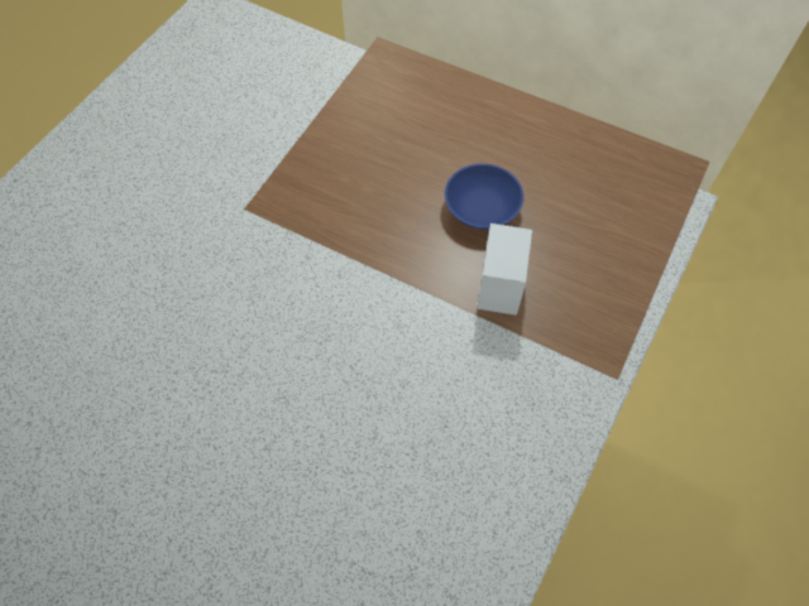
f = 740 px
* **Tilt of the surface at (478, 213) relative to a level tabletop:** 0 deg
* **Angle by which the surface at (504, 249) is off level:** 0 deg
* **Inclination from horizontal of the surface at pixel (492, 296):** 90 deg
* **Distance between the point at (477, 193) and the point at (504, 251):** 0.146 m
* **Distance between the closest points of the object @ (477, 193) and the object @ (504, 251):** 0.026 m
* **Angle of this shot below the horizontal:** 61 deg
